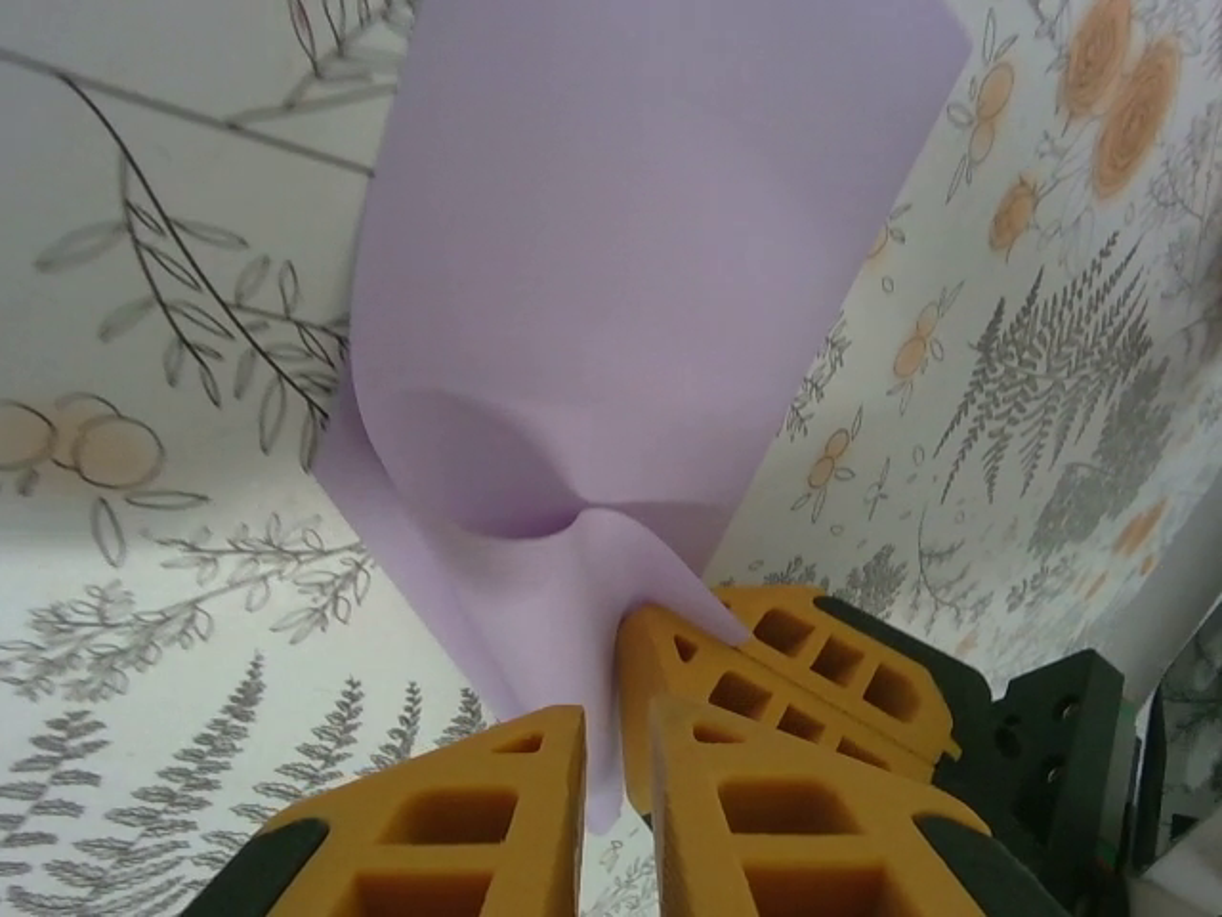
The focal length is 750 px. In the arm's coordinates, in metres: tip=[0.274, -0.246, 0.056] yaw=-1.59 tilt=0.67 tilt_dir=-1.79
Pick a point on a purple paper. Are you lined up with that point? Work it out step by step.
Purple paper: at (631, 201)
Spot straight below the gripper: (446, 553)
Error right in the image ≈ 0.038 m
Error up in the image ≈ 0.051 m
Image right, in the arm's axes = (cos(yaw), sin(yaw)) = (cos(-1.59), sin(-1.59)) = (-0.019, -1.000)
Image up, in the arm's axes = (-sin(yaw), cos(yaw)) = (1.000, -0.019)
Move = error right × image right + error up × image up = 0.038 × (-0.019, -1.000) + 0.051 × (1.000, -0.019) = (0.050, -0.039) m
Goal = tip + move = (0.274, -0.246) + (0.050, -0.039) = (0.324, -0.285) m
Length of the move = √(0.050² + (-0.039)²) = 0.063 m
Lined up (within 0.02 m)? 0.063 ≥ 0.02, so no
